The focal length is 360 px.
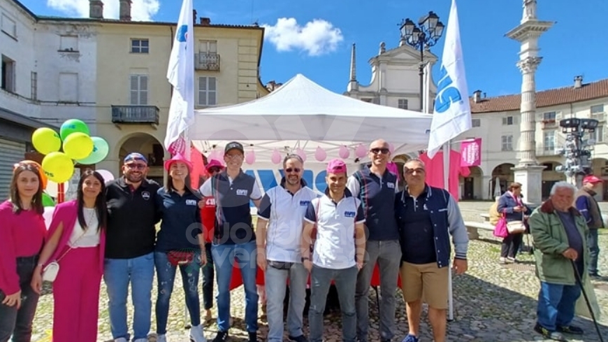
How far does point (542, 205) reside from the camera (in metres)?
4.11

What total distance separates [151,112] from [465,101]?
18817 mm

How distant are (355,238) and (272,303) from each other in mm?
973

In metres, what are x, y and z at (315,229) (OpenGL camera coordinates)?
(0.09, -0.52, -3.20)

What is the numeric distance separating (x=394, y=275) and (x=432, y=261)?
366mm

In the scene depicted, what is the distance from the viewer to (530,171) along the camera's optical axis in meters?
20.2

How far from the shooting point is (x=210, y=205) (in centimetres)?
379

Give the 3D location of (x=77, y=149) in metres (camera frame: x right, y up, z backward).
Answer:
(-2.47, 0.24, -3.69)

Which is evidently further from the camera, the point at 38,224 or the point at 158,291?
the point at 158,291

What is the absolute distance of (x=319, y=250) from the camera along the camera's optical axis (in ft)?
10.3

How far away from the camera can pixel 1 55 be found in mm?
16940

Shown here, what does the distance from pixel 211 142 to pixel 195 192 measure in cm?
430

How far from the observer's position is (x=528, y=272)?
7.19 m

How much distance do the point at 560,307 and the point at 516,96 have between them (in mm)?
47980

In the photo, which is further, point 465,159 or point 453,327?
point 465,159

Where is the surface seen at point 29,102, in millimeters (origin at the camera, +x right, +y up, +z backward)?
(-15181, 3777, -18536)

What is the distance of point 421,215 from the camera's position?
3364 millimetres

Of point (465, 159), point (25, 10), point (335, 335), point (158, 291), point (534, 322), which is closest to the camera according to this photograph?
point (158, 291)

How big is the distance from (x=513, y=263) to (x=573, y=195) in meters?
4.54

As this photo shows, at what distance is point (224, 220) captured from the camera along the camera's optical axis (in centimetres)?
338

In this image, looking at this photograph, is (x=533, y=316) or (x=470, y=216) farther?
(x=470, y=216)

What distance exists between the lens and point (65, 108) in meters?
19.3

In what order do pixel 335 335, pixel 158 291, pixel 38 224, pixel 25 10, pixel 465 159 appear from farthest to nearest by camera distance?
pixel 25 10 → pixel 465 159 → pixel 335 335 → pixel 158 291 → pixel 38 224
